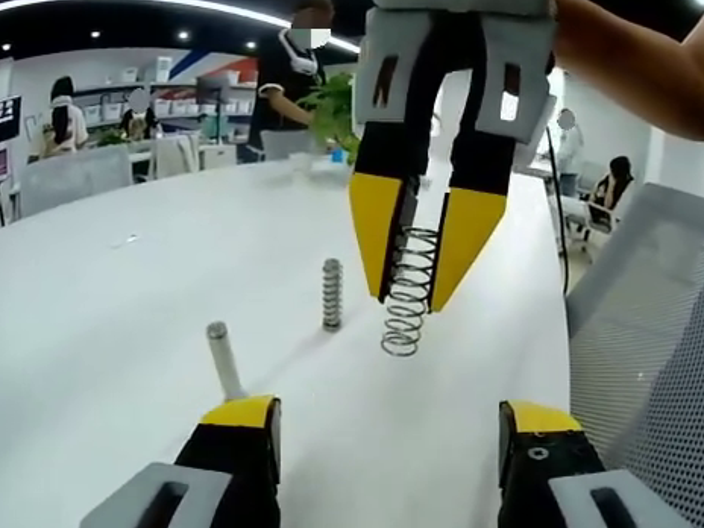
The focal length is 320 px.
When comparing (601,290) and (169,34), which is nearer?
(601,290)

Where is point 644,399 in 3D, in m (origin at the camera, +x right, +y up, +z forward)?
(0.203, -0.103, 0.142)

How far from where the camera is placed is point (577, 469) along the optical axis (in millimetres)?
55

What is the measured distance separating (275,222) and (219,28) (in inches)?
210.27

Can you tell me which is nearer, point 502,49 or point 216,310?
point 502,49

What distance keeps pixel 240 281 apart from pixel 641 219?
43.0cm

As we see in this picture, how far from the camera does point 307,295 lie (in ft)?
1.01

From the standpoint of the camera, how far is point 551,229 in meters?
0.58

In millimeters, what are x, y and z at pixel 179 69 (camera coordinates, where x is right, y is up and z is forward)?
(-2841, 2970, 3848)

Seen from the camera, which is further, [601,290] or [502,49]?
[601,290]

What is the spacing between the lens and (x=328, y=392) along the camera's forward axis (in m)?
0.20

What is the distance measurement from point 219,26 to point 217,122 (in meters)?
1.99

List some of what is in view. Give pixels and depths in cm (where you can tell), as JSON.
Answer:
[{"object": "pin", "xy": [225, 360], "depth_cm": 15.9}, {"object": "spring", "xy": [407, 292]}]

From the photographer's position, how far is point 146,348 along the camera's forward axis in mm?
215

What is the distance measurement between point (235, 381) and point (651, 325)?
0.31 m

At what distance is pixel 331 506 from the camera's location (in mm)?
121

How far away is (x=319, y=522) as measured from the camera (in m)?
0.11

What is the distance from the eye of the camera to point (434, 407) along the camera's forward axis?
0.18m
